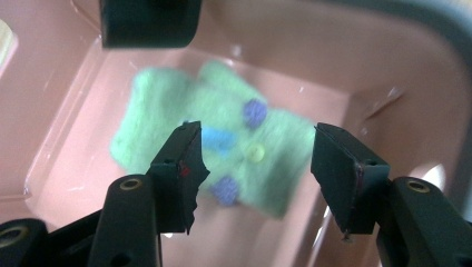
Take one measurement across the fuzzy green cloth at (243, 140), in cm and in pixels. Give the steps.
Physical size ≈ 10.9 cm
Endpoints: (129, 102), (306, 162)
Apparent size = √((306 - 129)² + (162 - 102)²) = 187 px
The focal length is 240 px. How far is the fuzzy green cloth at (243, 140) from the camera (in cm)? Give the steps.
Distance = focal length · physical size / apparent size = 240 · 10.9 / 187 = 14.0 cm
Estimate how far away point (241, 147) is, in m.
0.140
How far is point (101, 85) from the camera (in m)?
0.212
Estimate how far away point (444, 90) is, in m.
0.099
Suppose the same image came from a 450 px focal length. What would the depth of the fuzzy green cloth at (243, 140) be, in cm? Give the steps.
Distance = focal length · physical size / apparent size = 450 · 10.9 / 187 = 26.2 cm
